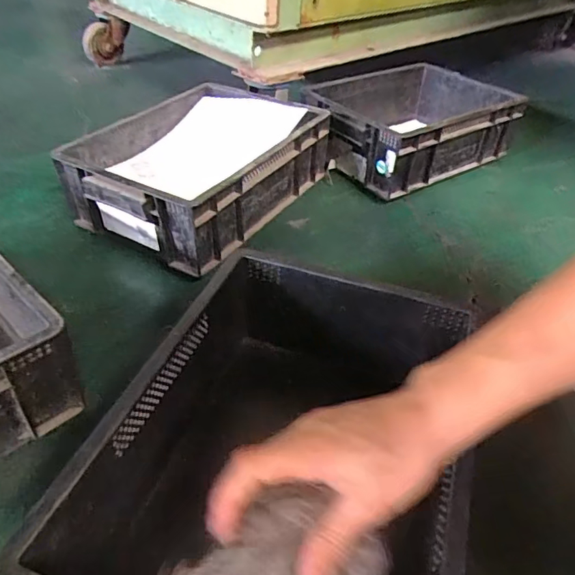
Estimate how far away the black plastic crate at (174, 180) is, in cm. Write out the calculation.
Edges: (74, 223), (329, 111)
True size ≈ 40.9 cm
Size in the image = √((329 − 74)² + (223 − 111)²) = 279 px
Focal length ≈ 500 px
Depth = focal length × true size ÷ size in the image = 500 × 40.9 ÷ 279 = 73.3 cm
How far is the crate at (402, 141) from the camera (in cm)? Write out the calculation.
Edges: (329, 146), (526, 106)
True size ≈ 37.3 cm
Size in the image = √((526 − 329)² + (146 − 106)²) = 201 px
Depth = focal length × true size ÷ size in the image = 500 × 37.3 ÷ 201 = 92.8 cm
